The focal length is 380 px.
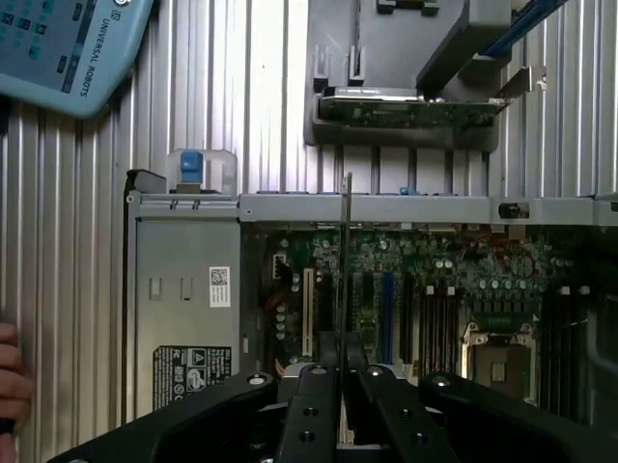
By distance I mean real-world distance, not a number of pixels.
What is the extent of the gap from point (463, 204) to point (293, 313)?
0.21 meters

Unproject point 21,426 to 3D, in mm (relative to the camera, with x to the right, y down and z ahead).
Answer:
(-297, 198, 390)

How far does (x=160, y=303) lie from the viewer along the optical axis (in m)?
0.24

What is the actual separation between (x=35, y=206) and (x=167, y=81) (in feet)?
0.64

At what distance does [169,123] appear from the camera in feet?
1.33

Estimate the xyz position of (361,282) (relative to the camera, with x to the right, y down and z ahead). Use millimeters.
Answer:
(55, 47, 390)

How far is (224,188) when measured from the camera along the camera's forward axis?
0.28 metres

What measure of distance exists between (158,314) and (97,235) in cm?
21.5

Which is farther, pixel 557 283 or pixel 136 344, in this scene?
pixel 557 283

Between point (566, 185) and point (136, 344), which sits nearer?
point (136, 344)

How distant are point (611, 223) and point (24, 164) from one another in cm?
53.6

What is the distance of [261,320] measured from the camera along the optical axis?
34.4cm

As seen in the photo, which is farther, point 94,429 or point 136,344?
point 94,429

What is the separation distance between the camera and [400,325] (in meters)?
0.39

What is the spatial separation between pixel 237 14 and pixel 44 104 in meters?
0.22

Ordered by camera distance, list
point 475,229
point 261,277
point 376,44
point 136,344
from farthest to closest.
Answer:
1. point 376,44
2. point 475,229
3. point 261,277
4. point 136,344

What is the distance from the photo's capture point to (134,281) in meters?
0.24

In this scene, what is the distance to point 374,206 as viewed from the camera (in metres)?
0.24

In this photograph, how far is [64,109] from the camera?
14.70 inches

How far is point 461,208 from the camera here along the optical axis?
237mm

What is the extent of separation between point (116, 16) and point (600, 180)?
0.53 m

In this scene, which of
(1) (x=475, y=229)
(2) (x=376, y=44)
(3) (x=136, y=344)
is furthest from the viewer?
(2) (x=376, y=44)

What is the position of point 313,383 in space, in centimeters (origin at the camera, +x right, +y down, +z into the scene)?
(0.1, 4.1, 10.5)
